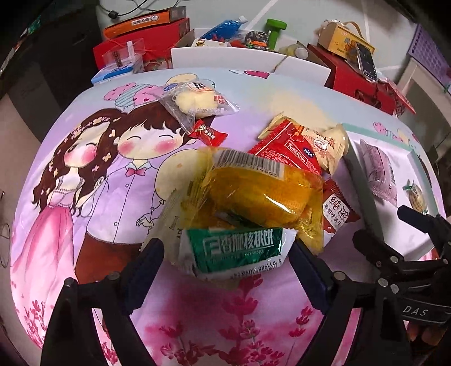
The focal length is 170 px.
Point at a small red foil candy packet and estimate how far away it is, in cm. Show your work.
Location: (212, 137)
Endpoints: (193, 127), (222, 142)
Span in pixels = √((222 − 193)² + (142 − 127)²) = 33 px
Real span ≈ 4.0 cm
Depth = focal length × real span ÷ span in pixels = 170 × 4.0 ÷ 33 = 20.6 cm
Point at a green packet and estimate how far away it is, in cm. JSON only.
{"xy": [209, 253], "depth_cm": 9.6}
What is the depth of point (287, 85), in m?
0.290
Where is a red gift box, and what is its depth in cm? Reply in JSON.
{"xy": [343, 79], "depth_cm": 34.0}
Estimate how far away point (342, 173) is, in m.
0.201
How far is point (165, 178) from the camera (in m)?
0.179
